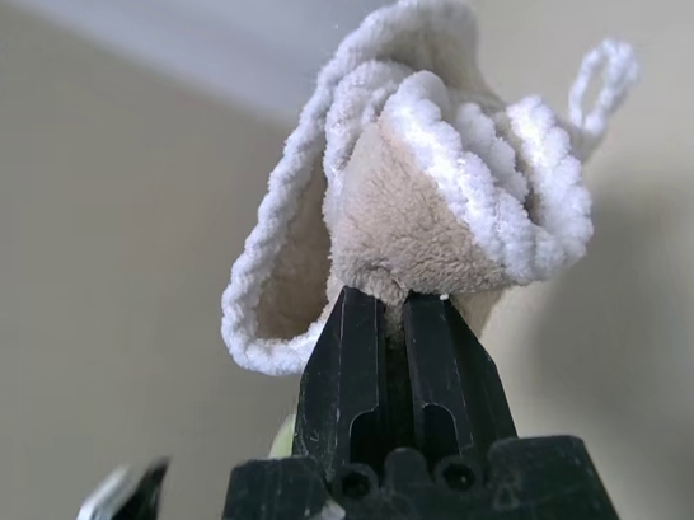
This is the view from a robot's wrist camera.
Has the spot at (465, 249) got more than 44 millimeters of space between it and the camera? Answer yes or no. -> Yes.
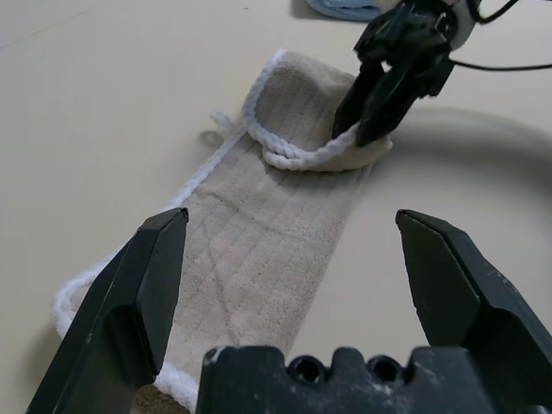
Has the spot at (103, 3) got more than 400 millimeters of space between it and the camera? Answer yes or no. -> Yes.
